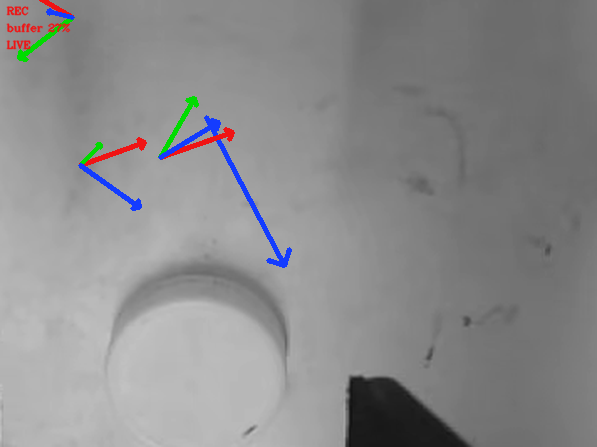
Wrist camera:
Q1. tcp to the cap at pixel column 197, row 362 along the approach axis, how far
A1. 49 millimeters.

